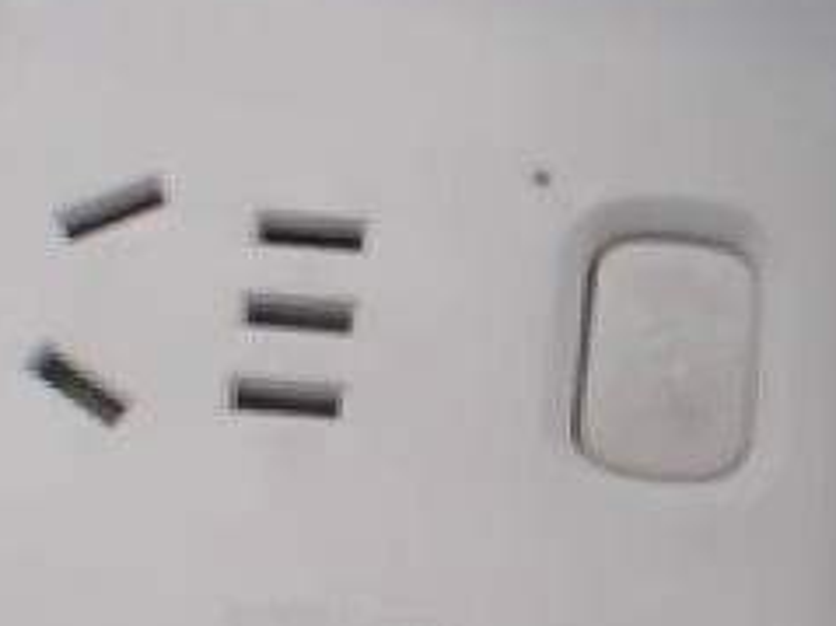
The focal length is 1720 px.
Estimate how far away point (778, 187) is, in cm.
11.2
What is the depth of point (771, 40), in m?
0.12
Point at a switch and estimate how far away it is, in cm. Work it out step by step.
Pixel: (669, 351)
Endpoints: (582, 351), (756, 369)
Apparent span = √((756 − 582)² + (369 − 351)²) = 175 px
Real span ≈ 1.1 cm
Depth = focal length × real span ÷ apparent span = 1720 × 1.1 ÷ 175 = 10.8 cm
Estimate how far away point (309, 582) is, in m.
0.10
